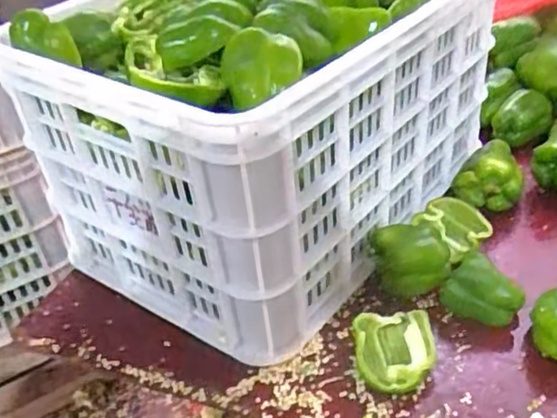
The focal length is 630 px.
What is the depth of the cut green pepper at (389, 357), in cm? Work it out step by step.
Opposite edges: (354, 353), (437, 353)
Physical size ≈ 8.2 cm
Size in the image = 437 − 354 = 83 px
Distance = focal length × physical size / size in the image = 630 × 8.2 / 83 = 62.2 cm
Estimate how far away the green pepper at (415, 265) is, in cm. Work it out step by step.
Opposite edges: (375, 260), (450, 260)
Physical size ≈ 8.3 cm
Size in the image = 450 − 375 = 75 px
Distance = focal length × physical size / size in the image = 630 × 8.3 / 75 = 69.7 cm
